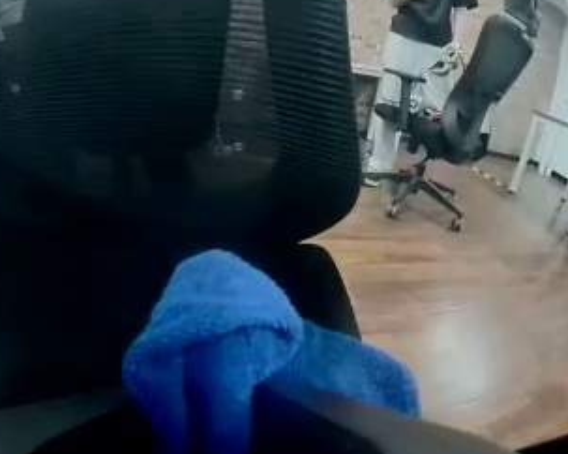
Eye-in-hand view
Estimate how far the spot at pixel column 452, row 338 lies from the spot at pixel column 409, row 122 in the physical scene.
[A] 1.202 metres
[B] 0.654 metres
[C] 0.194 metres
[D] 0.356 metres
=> A
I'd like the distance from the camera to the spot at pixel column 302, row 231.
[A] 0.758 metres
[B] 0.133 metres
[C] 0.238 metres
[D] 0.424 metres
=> C
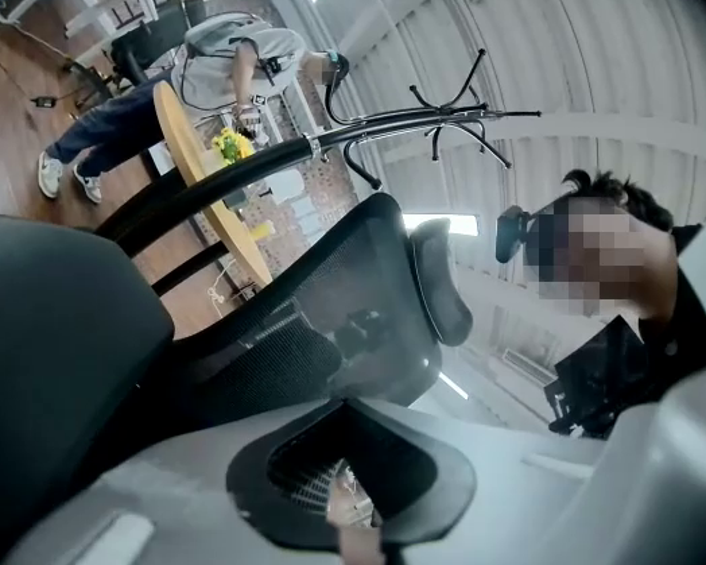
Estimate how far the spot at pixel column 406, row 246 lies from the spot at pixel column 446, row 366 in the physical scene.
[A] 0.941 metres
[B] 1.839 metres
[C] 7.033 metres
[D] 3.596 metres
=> D
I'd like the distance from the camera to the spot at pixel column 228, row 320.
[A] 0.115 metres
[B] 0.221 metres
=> B
